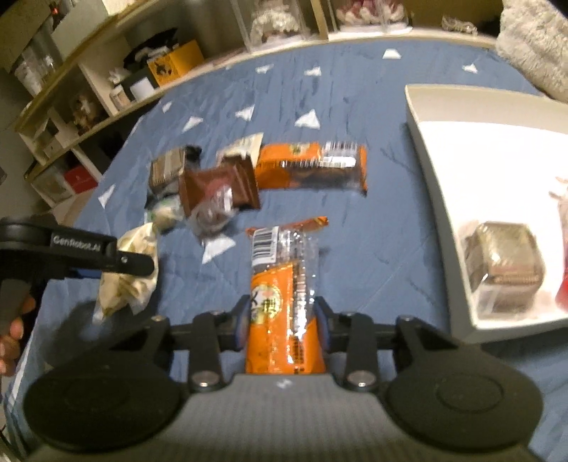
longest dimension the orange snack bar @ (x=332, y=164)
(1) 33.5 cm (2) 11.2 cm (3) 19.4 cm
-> (2)
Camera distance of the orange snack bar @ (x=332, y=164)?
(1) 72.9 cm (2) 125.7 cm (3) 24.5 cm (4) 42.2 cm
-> (3)
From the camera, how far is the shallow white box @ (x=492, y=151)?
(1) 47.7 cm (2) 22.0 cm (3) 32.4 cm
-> (2)
